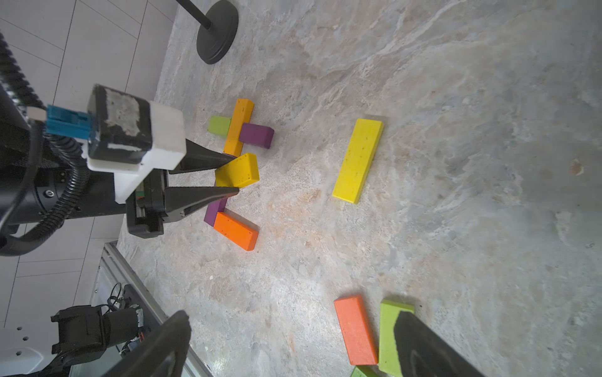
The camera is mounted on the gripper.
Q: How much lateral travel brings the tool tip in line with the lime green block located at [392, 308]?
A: The TCP must translate sideways to align with the lime green block located at [392, 308], by 9.8 centimetres to the right.
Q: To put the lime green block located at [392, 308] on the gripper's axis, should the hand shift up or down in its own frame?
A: To aim directly at the lime green block located at [392, 308], the end effector must shift, in its own frame, down.
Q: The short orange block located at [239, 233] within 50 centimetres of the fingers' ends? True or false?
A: True.
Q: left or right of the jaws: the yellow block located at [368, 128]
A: Horizontally, the yellow block located at [368, 128] is offset from the gripper to the right.
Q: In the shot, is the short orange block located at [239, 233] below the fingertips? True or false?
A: False.
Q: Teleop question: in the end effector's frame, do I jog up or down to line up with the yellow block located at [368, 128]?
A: In the end effector's frame, the vertical direction toward the yellow block located at [368, 128] is up.
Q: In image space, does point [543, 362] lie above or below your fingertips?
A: Point [543, 362] appears below the fingertips in the photo.
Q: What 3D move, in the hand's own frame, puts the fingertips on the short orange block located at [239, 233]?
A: In the end effector's own frame, reaching the short orange block located at [239, 233] takes a move of 8.6 centimetres to the left, 10.6 centimetres down and 21.3 centimetres forward.
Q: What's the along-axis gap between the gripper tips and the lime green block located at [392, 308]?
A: Counting only the direction the gripper points, the lime green block located at [392, 308] is ahead of the jaw tips by 8.1 centimetres.
